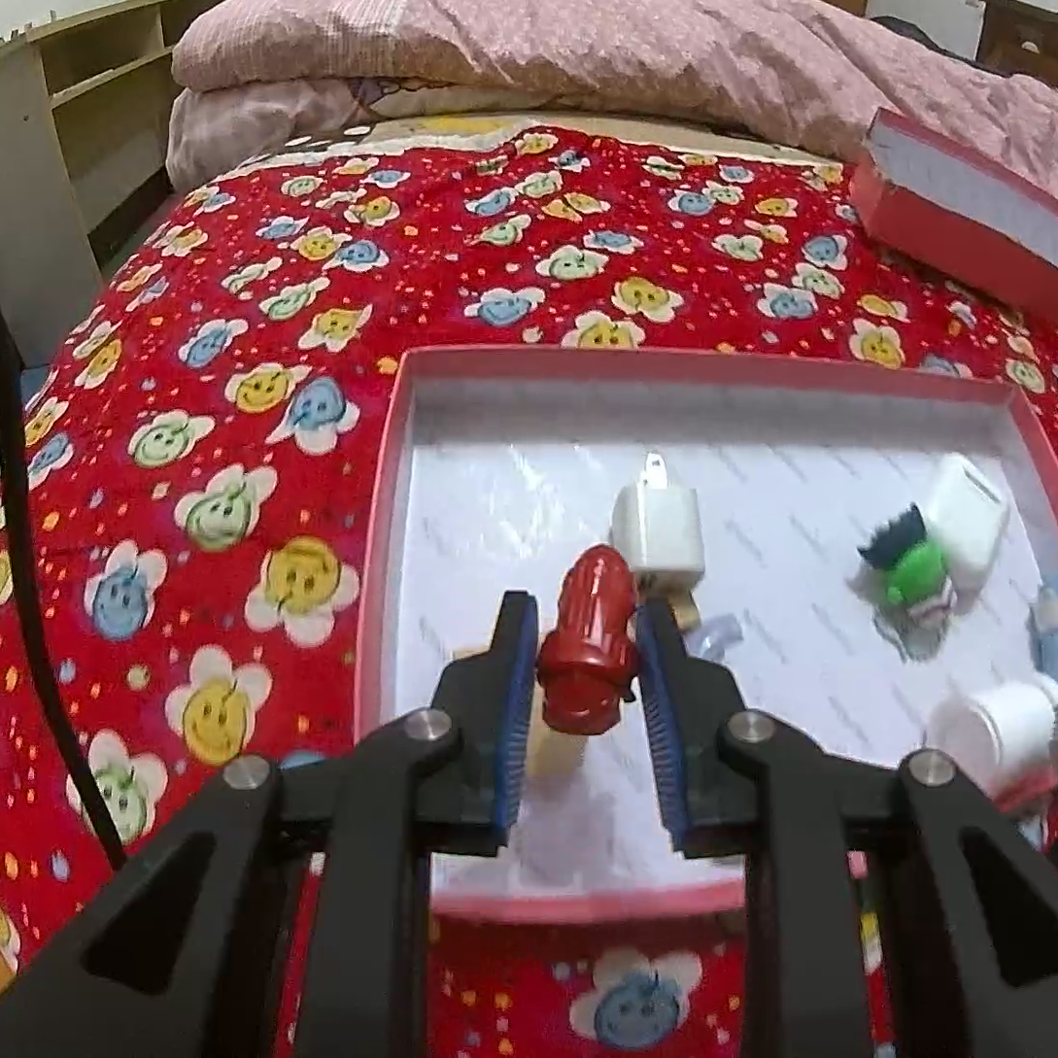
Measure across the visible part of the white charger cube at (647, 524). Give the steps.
True span: about 2.7 cm
Edge pixels: (611, 529), (698, 519)
Apparent span = sqrt((698 - 611)^2 + (529 - 519)^2) = 88 px
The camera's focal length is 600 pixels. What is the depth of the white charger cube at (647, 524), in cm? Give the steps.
Distance from the camera = focal length * true span / apparent span = 600 * 2.7 / 88 = 18.4 cm
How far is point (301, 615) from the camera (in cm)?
17.3
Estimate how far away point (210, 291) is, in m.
0.293
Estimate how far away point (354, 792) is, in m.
0.063
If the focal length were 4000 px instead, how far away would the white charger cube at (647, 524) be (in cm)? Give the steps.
Distance from the camera = focal length * true span / apparent span = 4000 * 2.7 / 88 = 122.7 cm
